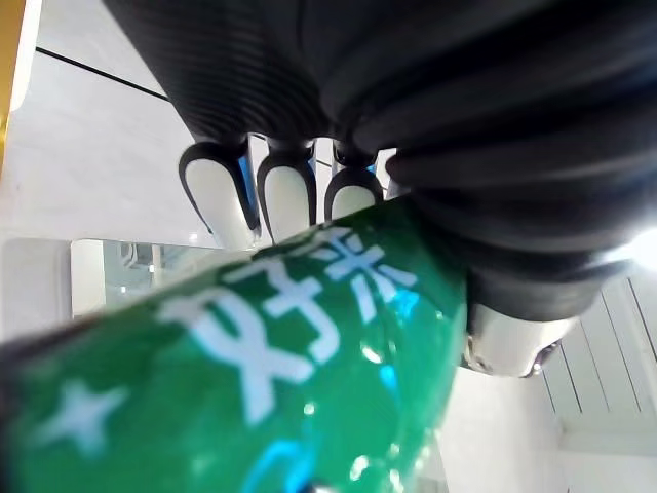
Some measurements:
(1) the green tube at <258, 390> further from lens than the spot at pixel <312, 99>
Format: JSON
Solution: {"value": false}
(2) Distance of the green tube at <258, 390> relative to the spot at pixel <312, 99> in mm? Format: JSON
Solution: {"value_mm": 60}
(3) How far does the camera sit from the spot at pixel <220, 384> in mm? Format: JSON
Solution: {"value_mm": 46}
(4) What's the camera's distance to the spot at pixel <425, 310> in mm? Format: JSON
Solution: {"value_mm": 66}
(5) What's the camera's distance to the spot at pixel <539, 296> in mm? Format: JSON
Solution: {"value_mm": 67}
